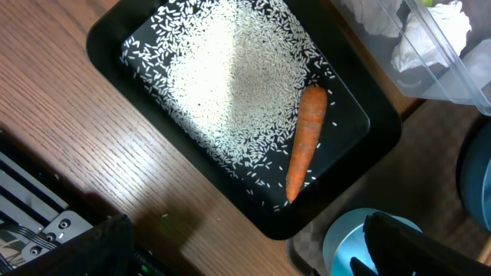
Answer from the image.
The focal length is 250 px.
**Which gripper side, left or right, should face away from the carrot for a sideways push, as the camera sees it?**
left

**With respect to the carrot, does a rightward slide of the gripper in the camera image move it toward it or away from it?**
toward it

